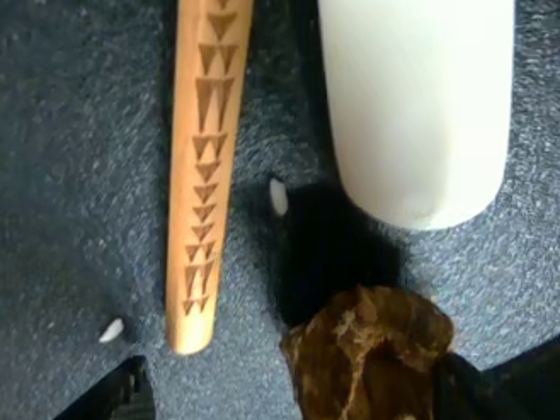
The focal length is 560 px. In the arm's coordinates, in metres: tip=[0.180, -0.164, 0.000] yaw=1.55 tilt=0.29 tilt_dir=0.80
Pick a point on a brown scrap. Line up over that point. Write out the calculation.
Brown scrap: at (366, 374)
Spot straight below the gripper: (292, 383)
Error right in the picture ≈ 0.012 m
Error up in the picture ≈ 0.005 m
Picture right, in the arm's axes = (cos(yaw), sin(yaw)) = (cos(1.55), sin(1.55)) = (0.021, 1.000)
Picture up, in the arm's axes = (-sin(yaw), cos(yaw)) = (-1.000, 0.021)
Move = error right · picture right + error up · picture up = 0.012 · (0.021, 1.000) + 0.005 · (-1.000, 0.021) = (-0.005, 0.012) m
Goal = tip + move = (0.180, -0.164) + (-0.005, 0.012) = (0.175, -0.152) m
Length of the move = √((-0.005)² + 0.012²) = 0.013 m
Lined up already (within 0.02 m)? 0.013 < 0.02, so yes
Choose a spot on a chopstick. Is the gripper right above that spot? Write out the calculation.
Chopstick: at (206, 102)
Spot straight below the gripper: (292, 383)
Error right in the picture ≈ -0.009 m
Error up in the picture ≈ 0.052 m
Picture right, in the arm's axes = (cos(yaw), sin(yaw)) = (cos(1.55), sin(1.55)) = (0.021, 1.000)
Picture up, in the arm's axes = (-sin(yaw), cos(yaw)) = (-1.000, 0.021)
Move = error right · picture right + error up · picture up = -0.009 · (0.021, 1.000) + 0.052 · (-1.000, 0.021) = (-0.052, -0.008) m
Goal = tip + move = (0.180, -0.164) + (-0.052, -0.008) = (0.128, -0.172) m
Length of the move = √((-0.052)² + (-0.008)²) = 0.053 m
Lined up (within 0.02 m)? 0.053 ≥ 0.02, so no
